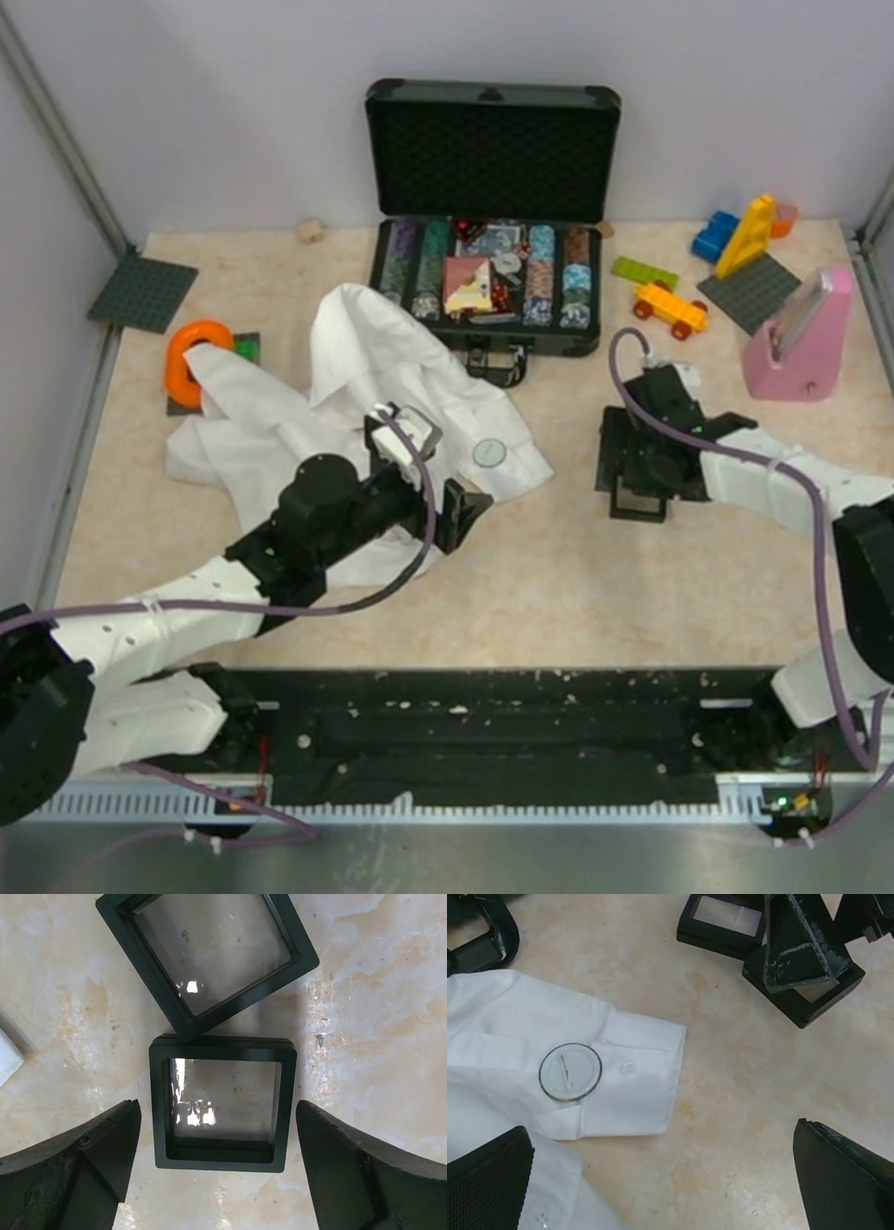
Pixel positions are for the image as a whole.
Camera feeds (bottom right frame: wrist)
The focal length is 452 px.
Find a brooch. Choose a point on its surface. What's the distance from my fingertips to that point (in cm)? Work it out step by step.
Where the fingertips would meet: pixel (667, 1134), depth: about 14.9 cm
Brooch: pixel (570, 1071), depth: about 30.7 cm
Ahead = object depth - fingertip depth = 30.7 - 14.9 = 15.8 cm
Right of the fingertips: about -6.6 cm
Down from the fingertips: about -2.2 cm
Straight-line distance = sqrt(ahead^2 + right^2 + down^2) = sqrt(15.8^2 + (-6.6)^2 + (-2.2)^2) = 17.3 cm
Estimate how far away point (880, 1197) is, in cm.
9.2
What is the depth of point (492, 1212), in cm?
11.3
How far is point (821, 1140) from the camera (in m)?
0.128
